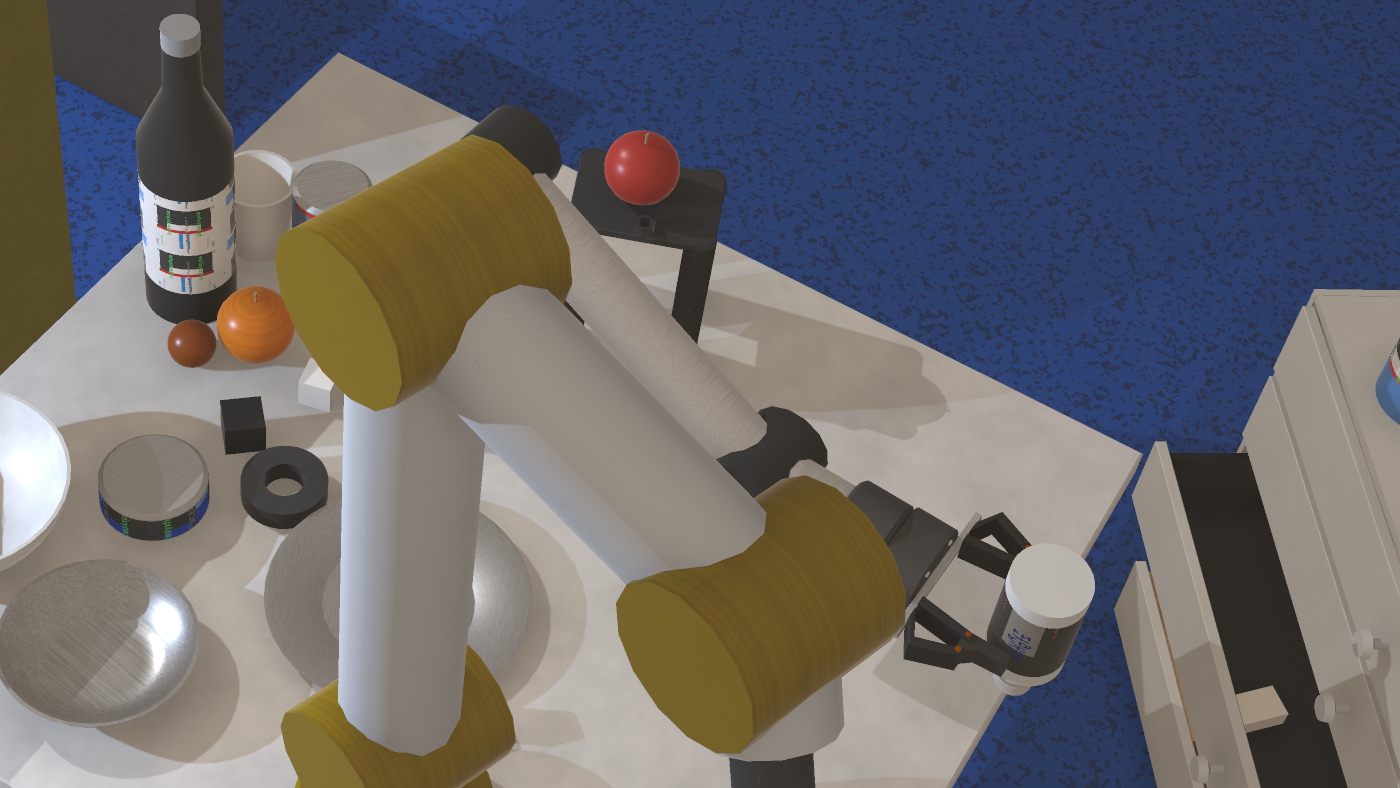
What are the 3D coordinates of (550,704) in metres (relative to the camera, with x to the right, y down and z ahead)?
(-0.114, 0.236, 1.882)

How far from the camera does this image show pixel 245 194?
83.77 inches

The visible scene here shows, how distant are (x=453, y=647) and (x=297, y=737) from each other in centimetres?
17.4

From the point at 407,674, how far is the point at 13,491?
1.685 feet

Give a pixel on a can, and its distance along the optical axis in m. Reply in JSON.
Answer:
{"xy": [153, 487], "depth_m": 1.921}

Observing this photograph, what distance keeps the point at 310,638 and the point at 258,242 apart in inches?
15.53

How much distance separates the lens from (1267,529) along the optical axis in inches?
103.58

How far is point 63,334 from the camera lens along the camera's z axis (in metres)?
2.051

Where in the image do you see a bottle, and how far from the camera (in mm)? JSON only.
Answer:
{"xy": [1039, 614], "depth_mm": 1741}

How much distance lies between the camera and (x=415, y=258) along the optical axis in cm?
128.7

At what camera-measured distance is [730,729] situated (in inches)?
52.48

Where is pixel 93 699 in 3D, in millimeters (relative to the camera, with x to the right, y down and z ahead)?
(-449, 226, 1830)

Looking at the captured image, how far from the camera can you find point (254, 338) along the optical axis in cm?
201.6

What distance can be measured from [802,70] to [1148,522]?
0.995 meters

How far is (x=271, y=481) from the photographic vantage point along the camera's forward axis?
6.499ft

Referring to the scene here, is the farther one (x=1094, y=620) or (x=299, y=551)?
(x=1094, y=620)

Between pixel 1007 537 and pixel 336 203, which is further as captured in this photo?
pixel 336 203

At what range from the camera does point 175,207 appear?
1.964m

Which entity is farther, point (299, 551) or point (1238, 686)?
point (1238, 686)
